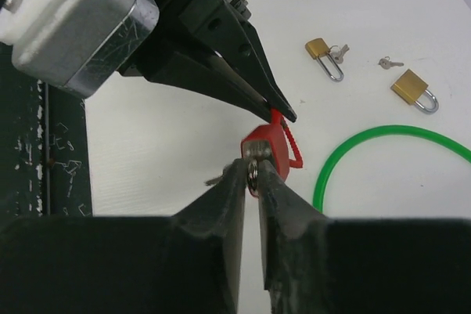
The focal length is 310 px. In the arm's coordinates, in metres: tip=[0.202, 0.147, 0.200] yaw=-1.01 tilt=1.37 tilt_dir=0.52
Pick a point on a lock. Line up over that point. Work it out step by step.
Lock: pixel (409, 87)
Spot straight below the gripper: (250, 170)
Offset right in the image ≈ 0.271 m
Offset up in the image ≈ 0.214 m
Image right, in the arm's axes = (cos(yaw), sin(yaw)) = (cos(-1.01), sin(-1.01)) = (0.532, -0.847)
Image up, in the arm's axes = (-sin(yaw), cos(yaw)) = (0.847, 0.532)
Move = offset right * image right + offset up * image up = 0.271 * (0.532, -0.847) + 0.214 * (0.847, 0.532) = (0.325, -0.116) m
Goal = tip + move = (0.202, 0.147) + (0.325, -0.116) = (0.527, 0.031) m
Distance to move = sqrt(0.325^2 + (-0.116)^2) = 0.345 m
Lined up to begin with (within 0.02 m)? 0.345 >= 0.02, so no
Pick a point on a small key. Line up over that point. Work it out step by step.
Small key: pixel (385, 63)
Spot straight below the gripper: (250, 170)
Offset right in the image ≈ 0.249 m
Offset up in the image ≈ 0.264 m
Image right, in the arm's axes = (cos(yaw), sin(yaw)) = (cos(-1.01), sin(-1.01)) = (0.532, -0.847)
Image up, in the arm's axes = (-sin(yaw), cos(yaw)) = (0.847, 0.532)
Move = offset right * image right + offset up * image up = 0.249 * (0.532, -0.847) + 0.264 * (0.847, 0.532) = (0.356, -0.070) m
Goal = tip + move = (0.202, 0.147) + (0.356, -0.070) = (0.558, 0.077) m
Distance to move = sqrt(0.356^2 + (-0.070)^2) = 0.363 m
Lined up to begin with (within 0.02 m)? 0.363 >= 0.02, so no
